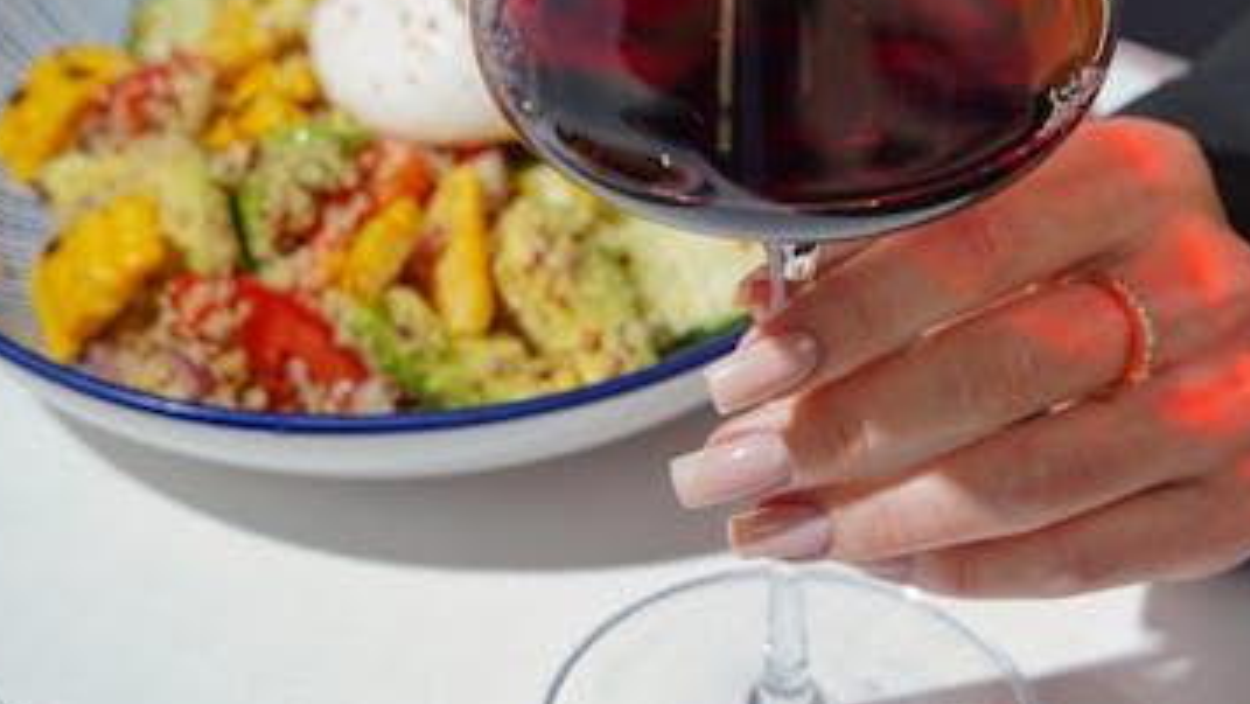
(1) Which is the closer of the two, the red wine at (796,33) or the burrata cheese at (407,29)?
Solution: red wine
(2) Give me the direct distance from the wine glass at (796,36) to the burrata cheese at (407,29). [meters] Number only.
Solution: 0.173
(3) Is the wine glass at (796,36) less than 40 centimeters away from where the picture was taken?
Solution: no
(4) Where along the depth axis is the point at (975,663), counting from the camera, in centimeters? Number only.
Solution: 75.5
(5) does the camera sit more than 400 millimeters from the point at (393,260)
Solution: yes
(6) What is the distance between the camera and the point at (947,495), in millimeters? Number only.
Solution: 719
